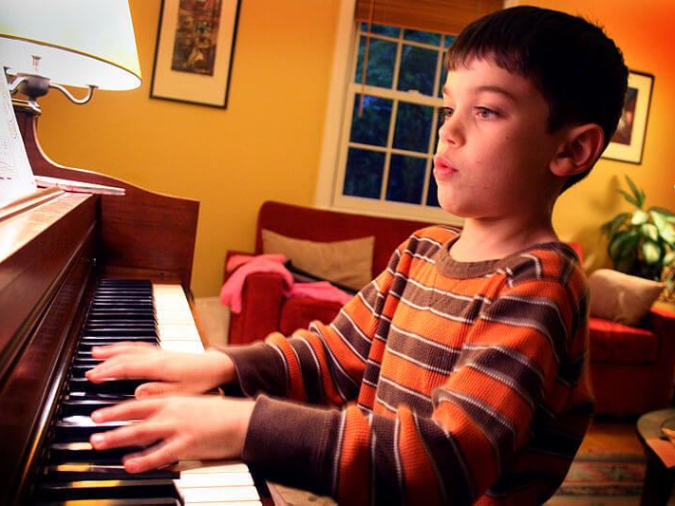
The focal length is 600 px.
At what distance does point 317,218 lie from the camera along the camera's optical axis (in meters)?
3.98

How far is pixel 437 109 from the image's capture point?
461 centimetres

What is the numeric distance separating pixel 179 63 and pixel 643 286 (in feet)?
10.9

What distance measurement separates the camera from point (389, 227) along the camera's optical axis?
13.4 feet

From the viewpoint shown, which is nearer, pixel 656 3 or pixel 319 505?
pixel 319 505

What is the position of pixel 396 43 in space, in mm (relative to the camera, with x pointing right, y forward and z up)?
(445, 4517, 1587)

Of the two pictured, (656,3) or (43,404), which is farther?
(656,3)

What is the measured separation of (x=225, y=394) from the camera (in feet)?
2.63

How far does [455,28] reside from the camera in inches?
176

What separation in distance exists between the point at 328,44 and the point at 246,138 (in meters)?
0.91

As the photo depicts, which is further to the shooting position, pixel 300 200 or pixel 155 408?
pixel 300 200

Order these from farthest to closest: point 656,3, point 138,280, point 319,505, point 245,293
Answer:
point 656,3 > point 245,293 > point 319,505 > point 138,280

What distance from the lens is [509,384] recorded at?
640mm

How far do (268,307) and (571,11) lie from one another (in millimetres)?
3551

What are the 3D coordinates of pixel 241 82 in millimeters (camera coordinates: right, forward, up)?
(-659, 4095, 1175)

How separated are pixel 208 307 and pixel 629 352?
261 centimetres

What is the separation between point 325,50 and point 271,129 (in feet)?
2.27

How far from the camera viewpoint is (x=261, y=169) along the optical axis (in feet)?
13.8

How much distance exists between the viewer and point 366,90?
4.43 metres

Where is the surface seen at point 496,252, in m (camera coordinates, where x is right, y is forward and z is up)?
(0.23, 0.87, 0.00)

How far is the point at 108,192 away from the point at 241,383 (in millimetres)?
722

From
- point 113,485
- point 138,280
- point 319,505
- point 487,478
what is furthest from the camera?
point 319,505

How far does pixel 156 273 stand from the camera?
158cm
